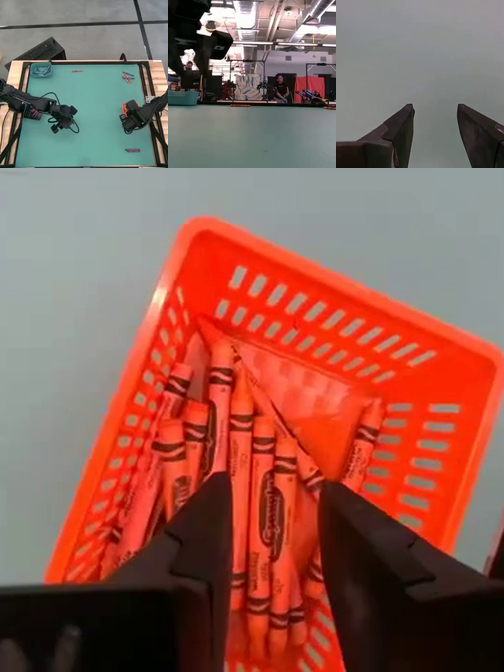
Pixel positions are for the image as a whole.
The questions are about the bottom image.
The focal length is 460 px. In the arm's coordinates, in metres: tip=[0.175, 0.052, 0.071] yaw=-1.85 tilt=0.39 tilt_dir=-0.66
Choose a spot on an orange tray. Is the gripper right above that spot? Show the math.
Orange tray: pixel (441, 378)
Going straight down, the gripper lands at: (240, 470)
Gap right in the image ≈ 0.070 m
Gap up in the image ≈ 0.034 m
Image right, in the arm's axes = (cos(yaw), sin(yaw)) = (cos(-1.85), sin(-1.85)) = (-0.276, -0.961)
Image up, in the arm's axes = (-sin(yaw), cos(yaw)) = (0.961, -0.276)
Move = gap right × image right + gap up × image up = 0.070 × (-0.276, -0.961) + 0.034 × (0.961, -0.276) = (0.013, -0.077) m
New position = tip + move = (0.175, 0.052) + (0.013, -0.077) = (0.188, -0.025) m
Length of the move = √(0.013² + (-0.077)²) = 0.078 m
Lined up (within 0.02 m)? 0.078 ≥ 0.02, so no
